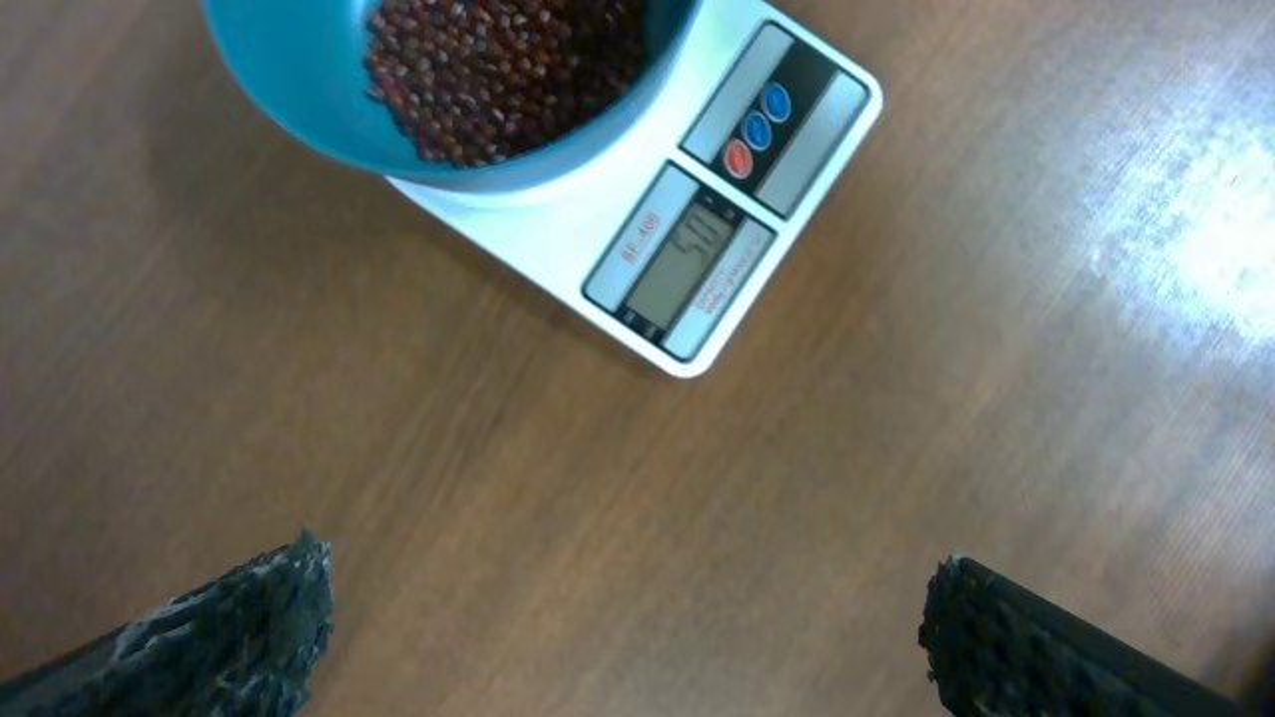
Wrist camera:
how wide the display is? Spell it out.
Two centimetres
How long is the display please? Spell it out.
Five centimetres
